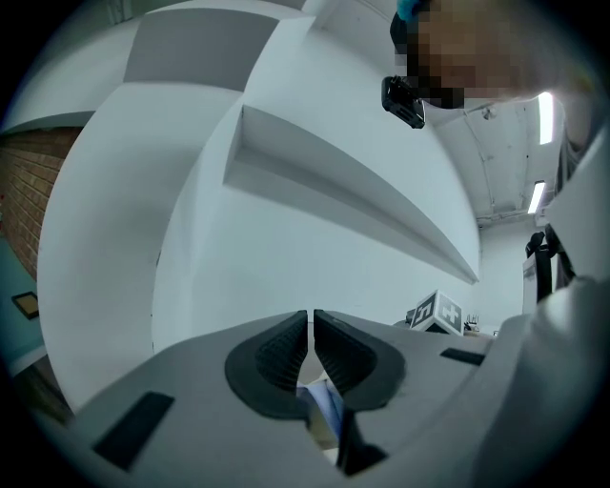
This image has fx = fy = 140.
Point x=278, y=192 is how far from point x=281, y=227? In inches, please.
4 in

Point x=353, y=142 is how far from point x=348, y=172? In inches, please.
4 in

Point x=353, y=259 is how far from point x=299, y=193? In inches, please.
12 in

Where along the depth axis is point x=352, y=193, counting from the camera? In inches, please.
21 in

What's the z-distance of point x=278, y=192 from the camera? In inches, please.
17 in

